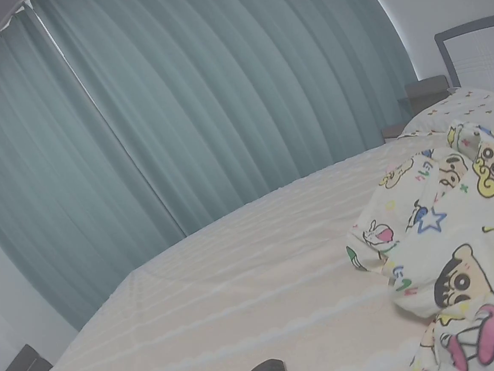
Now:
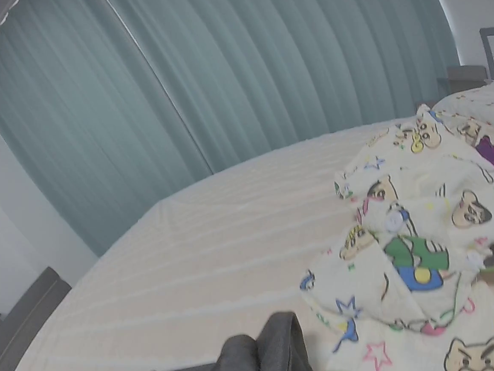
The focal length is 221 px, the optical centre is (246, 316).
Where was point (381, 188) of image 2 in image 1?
[462, 271]
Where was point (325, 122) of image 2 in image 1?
[294, 166]
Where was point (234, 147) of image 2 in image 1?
[204, 206]
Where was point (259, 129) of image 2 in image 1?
[228, 183]
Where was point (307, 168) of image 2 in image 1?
[292, 224]
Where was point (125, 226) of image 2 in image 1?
[103, 297]
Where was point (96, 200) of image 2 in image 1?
[70, 272]
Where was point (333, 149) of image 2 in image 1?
[315, 194]
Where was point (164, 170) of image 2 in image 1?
[136, 238]
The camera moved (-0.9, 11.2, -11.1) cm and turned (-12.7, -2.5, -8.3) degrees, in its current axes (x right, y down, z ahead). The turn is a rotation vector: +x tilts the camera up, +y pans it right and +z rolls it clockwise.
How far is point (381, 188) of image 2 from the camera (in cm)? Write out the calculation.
Same point in image 1: (462, 271)
Lens distortion: too large to triangulate
Depth: about 19.7 cm
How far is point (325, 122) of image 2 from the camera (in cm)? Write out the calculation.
Same point in image 1: (294, 166)
Lens distortion: too large to triangulate
Depth: about 97.1 cm
